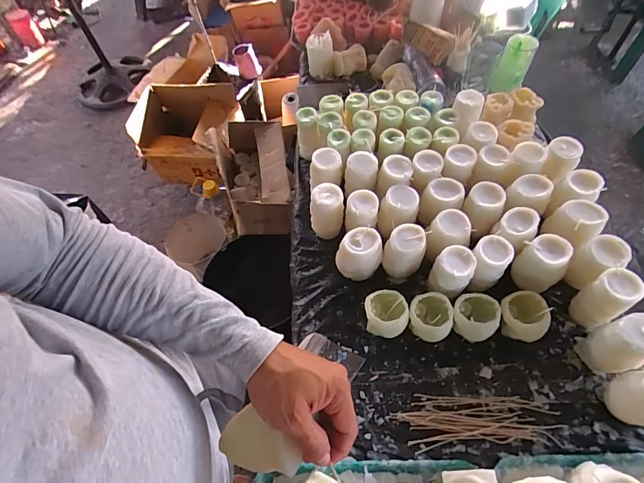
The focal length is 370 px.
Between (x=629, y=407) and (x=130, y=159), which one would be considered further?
(x=130, y=159)

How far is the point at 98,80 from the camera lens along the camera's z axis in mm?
1981

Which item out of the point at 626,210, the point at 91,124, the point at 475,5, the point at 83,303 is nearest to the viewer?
the point at 83,303

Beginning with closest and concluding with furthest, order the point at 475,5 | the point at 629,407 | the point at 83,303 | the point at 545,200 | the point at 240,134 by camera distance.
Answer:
the point at 83,303 → the point at 629,407 → the point at 545,200 → the point at 475,5 → the point at 240,134

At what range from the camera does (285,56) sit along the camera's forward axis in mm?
1766

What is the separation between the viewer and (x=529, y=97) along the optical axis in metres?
0.86

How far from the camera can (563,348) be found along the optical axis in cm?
63.4

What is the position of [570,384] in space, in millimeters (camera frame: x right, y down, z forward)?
(400, 231, 605)

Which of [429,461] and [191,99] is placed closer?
[429,461]

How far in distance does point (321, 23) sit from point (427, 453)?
40.90 inches

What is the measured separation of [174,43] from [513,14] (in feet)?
6.01

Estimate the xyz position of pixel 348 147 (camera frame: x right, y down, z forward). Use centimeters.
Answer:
(5.4, -18.9, 75.7)

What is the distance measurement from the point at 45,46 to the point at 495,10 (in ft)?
7.73

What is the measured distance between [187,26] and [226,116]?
1032mm

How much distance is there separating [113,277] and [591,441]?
69.1cm

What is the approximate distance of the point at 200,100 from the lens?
1.42m

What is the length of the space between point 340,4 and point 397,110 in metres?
0.55

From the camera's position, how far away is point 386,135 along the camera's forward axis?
756 millimetres

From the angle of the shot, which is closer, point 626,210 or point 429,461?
point 429,461

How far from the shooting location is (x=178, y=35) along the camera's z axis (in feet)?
6.93

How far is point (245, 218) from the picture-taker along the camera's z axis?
112.1 cm

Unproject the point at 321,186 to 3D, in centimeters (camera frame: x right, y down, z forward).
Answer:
(-0.2, -10.1, 69.3)

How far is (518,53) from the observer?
898 millimetres
